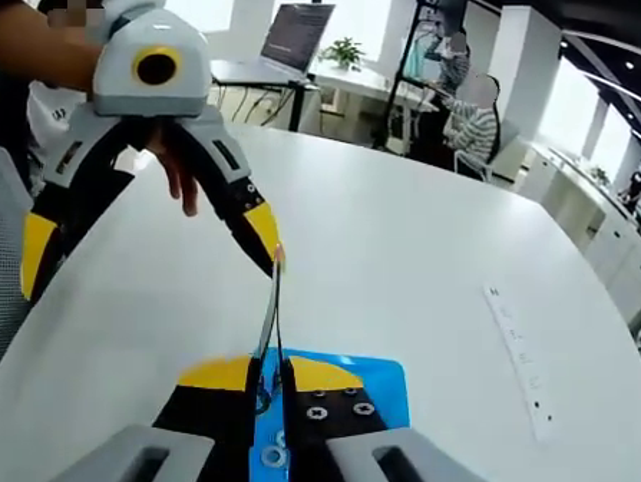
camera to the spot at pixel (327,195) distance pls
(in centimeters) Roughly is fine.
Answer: 53
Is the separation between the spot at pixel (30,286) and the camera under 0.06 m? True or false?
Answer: false
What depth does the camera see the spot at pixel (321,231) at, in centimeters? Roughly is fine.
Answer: 44
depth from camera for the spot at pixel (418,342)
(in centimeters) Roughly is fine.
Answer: 32
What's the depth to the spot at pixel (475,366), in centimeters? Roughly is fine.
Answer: 31
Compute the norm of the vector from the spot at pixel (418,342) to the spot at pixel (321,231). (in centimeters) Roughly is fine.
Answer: 21
